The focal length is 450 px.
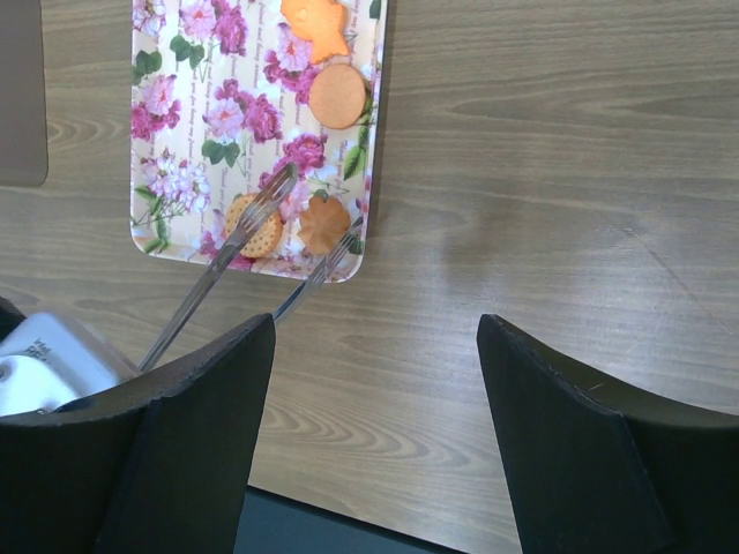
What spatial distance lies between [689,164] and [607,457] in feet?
0.839

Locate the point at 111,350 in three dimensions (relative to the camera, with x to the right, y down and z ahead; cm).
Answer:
(-9.3, 2.5, 15.8)

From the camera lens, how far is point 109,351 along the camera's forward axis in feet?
0.506

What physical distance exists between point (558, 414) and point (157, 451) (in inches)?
2.85

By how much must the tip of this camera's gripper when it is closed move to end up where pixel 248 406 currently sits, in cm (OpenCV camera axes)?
(-3.4, 1.8, -2.4)

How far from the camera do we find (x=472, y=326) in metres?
0.309

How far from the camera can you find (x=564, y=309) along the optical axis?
0.289m

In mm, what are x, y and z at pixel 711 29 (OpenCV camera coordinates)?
(184, -137, 245)

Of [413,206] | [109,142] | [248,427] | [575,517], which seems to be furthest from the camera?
[109,142]

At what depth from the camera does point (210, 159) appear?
1.180 feet

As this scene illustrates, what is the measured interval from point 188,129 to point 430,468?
12.81 inches

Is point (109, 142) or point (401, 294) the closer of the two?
point (401, 294)

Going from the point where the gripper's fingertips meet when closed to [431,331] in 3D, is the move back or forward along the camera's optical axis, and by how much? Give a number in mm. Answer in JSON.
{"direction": "forward", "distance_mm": 170}

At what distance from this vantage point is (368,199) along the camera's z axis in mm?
307

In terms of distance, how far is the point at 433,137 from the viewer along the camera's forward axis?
0.991 ft

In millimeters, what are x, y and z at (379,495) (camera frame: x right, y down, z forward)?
(4, 168, 350)

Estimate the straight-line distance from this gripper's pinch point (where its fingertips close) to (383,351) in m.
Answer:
0.188

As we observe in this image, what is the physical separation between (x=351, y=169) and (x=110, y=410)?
10.54 inches

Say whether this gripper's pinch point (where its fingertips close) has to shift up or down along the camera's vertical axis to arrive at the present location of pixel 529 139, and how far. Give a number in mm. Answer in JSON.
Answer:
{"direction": "up", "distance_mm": 106}

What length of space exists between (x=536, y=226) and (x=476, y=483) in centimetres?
18.6

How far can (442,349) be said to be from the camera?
1.045ft

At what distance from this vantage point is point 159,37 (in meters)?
0.364

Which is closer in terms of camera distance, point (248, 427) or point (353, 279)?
point (248, 427)

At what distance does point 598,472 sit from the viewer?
2.75 inches

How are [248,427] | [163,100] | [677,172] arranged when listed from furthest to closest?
[163,100]
[677,172]
[248,427]

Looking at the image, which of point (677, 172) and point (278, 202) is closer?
point (677, 172)

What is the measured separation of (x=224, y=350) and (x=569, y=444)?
8.0cm
